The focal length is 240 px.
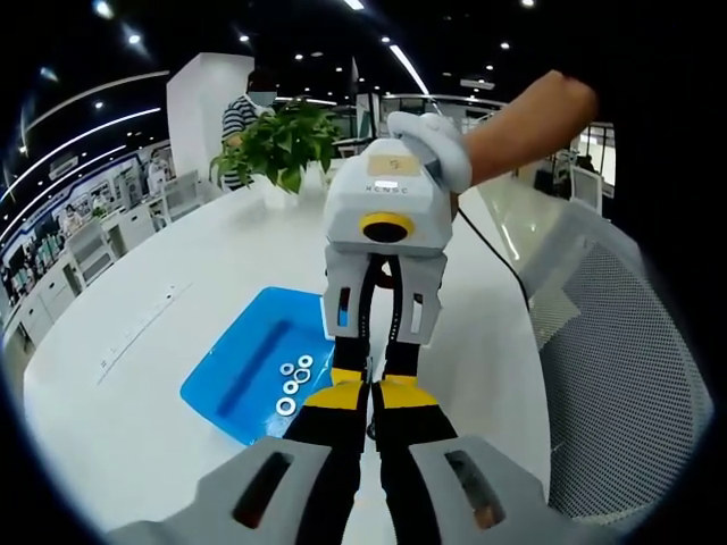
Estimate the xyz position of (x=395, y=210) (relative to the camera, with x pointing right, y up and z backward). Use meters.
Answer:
(0.013, 0.029, -0.107)

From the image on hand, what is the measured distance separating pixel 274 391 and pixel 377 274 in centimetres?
15.8

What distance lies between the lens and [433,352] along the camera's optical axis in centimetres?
24.6

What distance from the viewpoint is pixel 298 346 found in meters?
0.258

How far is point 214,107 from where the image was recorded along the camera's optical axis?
6.757 ft

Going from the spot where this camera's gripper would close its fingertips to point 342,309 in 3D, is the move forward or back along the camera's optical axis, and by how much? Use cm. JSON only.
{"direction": "forward", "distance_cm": 4.7}

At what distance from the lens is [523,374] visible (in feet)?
0.666

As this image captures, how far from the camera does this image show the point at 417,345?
5.95 inches

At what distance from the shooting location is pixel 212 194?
7.637ft

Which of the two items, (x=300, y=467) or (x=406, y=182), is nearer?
(x=300, y=467)

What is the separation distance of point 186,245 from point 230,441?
59.4 centimetres

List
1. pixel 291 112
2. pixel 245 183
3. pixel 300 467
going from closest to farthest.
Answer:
1. pixel 300 467
2. pixel 291 112
3. pixel 245 183

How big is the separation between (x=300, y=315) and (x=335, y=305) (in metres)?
0.128

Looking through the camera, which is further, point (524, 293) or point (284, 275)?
point (284, 275)

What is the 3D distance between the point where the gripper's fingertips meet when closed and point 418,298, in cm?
6.8

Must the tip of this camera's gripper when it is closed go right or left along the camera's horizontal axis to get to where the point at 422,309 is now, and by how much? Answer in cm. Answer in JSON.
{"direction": "right", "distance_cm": 3.2}

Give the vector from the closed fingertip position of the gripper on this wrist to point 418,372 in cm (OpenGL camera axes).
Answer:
(4.8, -4.3, -11.0)

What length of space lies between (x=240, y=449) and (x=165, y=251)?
658 millimetres

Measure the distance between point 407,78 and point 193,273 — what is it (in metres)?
5.806

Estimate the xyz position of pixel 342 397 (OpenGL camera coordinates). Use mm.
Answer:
(-11, -53, -92)

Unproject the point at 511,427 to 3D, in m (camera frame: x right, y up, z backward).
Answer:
(0.132, -0.142, -0.157)

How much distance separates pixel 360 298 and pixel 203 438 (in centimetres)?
21.4

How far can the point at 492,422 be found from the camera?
0.167 m

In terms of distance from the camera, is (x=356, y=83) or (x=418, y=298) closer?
(x=418, y=298)

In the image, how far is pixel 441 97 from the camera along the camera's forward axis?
460.1 centimetres

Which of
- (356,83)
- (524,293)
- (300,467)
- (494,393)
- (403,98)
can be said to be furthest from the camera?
(403,98)

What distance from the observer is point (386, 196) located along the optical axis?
4.11 inches
